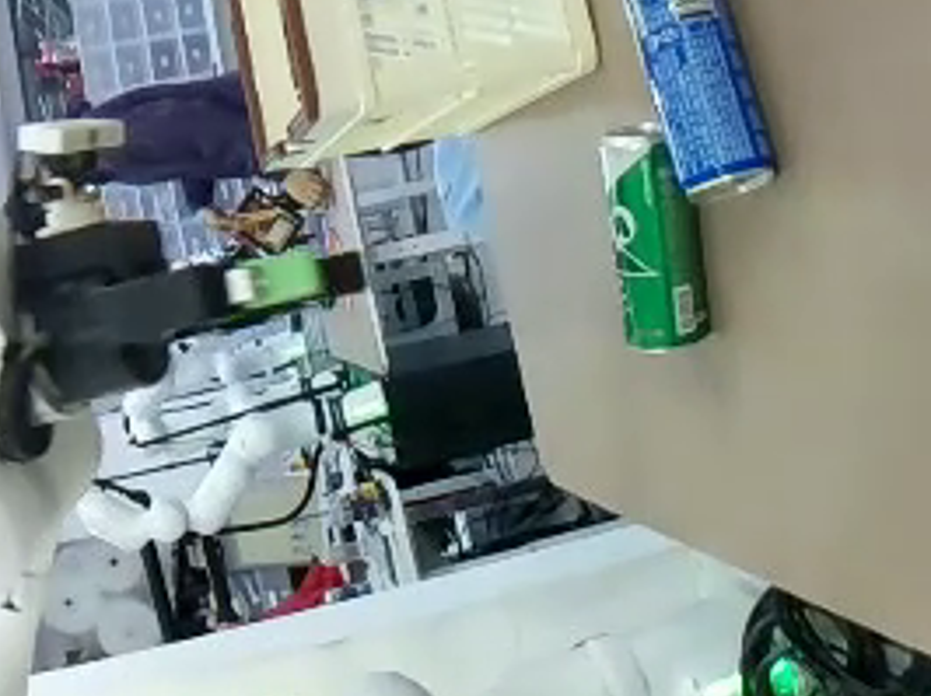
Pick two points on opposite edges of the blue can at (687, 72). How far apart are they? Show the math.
Physical size ~ 5.0 cm
Opposite edges: (648, 85), (742, 56)
Apparent size = sqrt((742 - 648)**2 + (85 - 56)**2) = 98 px
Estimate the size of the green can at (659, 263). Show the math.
Physical size ~ 13.1 cm
Opposite edges: (640, 127), (671, 349)
Apparent size = sqrt((671 - 640)**2 + (349 - 127)**2) = 224 px
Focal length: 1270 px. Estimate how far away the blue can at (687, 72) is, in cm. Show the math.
Distance = focal length * physical size / apparent size = 1270 * 5.0 / 98 = 64.8 cm
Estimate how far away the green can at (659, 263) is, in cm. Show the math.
Distance = focal length * physical size / apparent size = 1270 * 13.1 / 224 = 74.3 cm
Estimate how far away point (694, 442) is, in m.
0.818
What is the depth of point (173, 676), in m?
1.769
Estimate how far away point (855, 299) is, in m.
0.578
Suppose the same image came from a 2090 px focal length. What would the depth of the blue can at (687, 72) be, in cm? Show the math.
Distance = focal length * physical size / apparent size = 2090 * 5.0 / 98 = 106.6 cm
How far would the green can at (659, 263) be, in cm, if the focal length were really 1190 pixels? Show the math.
Distance = focal length * physical size / apparent size = 1190 * 13.1 / 224 = 69.6 cm
